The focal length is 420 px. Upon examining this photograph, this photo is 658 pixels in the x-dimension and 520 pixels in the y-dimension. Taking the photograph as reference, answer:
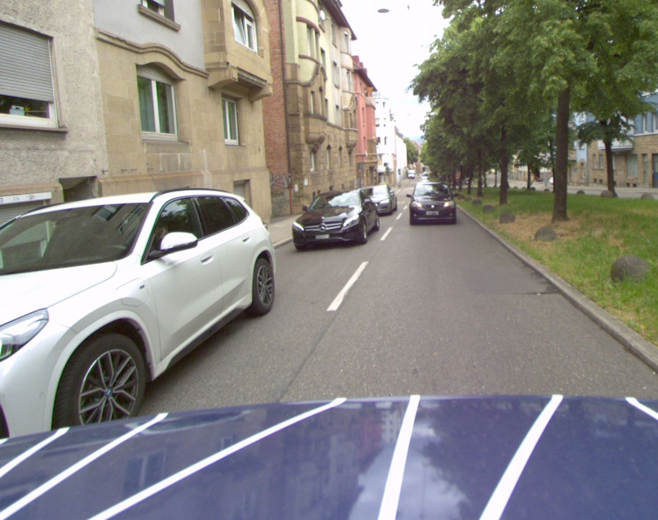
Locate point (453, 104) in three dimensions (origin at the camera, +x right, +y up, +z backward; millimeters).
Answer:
(5495, 6818, -17245)

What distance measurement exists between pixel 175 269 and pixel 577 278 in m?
5.32

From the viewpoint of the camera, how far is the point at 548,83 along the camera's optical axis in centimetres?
600

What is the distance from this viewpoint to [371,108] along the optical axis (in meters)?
46.9

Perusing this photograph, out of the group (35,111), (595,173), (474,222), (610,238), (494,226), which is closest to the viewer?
(610,238)

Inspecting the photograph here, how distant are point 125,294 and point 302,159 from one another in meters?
20.0

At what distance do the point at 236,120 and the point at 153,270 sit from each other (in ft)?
44.5

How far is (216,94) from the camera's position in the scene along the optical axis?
1393 cm

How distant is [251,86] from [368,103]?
34.5 meters

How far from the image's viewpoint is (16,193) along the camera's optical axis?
26.0 feet

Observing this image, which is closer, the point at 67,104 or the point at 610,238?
the point at 610,238

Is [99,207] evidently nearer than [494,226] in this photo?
Yes

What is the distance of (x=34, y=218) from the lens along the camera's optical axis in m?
8.24

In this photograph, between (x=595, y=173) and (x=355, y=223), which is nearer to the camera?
(x=355, y=223)

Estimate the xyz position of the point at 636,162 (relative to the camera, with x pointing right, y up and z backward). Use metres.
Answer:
(27.13, 8.15, -31.87)

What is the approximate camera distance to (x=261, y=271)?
5909 mm

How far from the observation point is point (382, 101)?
68.2 m

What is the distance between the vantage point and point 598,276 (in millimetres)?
5654

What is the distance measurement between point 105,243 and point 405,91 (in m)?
13.2

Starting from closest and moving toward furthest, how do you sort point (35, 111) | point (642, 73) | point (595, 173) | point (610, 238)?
point (642, 73) → point (610, 238) → point (35, 111) → point (595, 173)

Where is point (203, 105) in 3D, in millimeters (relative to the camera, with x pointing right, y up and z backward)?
(-3679, 4696, -13163)

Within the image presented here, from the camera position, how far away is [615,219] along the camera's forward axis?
10.4m

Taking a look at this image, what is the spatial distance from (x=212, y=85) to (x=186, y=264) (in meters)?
11.1
